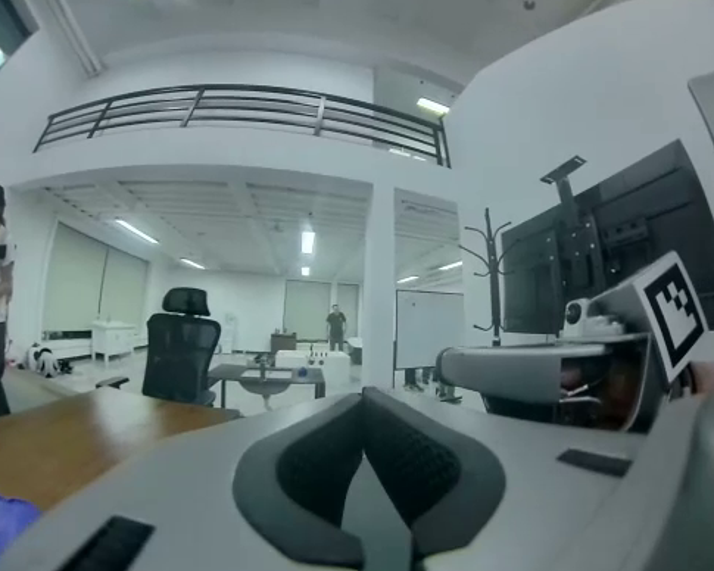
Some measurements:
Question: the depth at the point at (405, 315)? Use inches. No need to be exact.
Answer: 92 inches

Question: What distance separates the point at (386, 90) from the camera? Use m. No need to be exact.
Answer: 3.47 meters

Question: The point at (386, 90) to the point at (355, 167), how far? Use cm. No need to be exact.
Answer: 313 centimeters

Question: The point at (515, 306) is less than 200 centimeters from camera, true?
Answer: yes

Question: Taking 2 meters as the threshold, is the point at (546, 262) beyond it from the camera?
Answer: no

